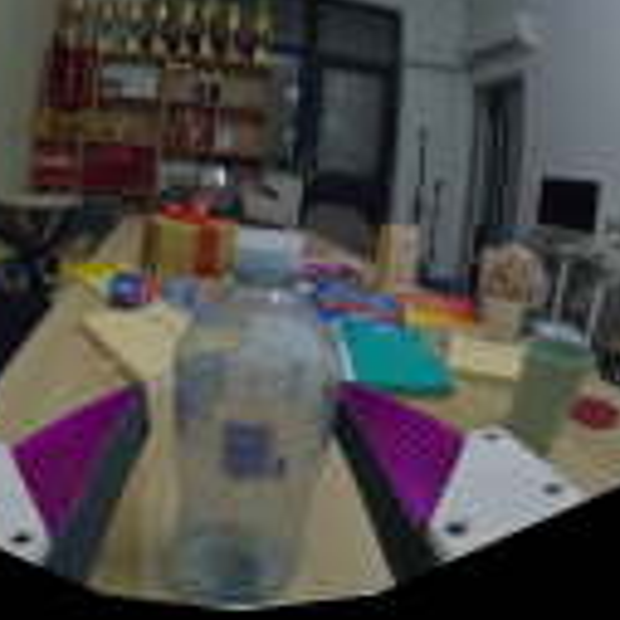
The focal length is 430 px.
Query: How far does the spot at (329, 231) lie from the point of view of this shot?
Result: 308.8 cm.
Query: What depth does the camera see the green cup at?
Result: 36.8 cm.
Query: Range to the wooden table located at (36, 388)?
Result: 37.4 cm.
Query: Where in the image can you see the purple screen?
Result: Not in frame.
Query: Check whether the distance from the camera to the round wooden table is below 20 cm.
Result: No round wooden table visible.
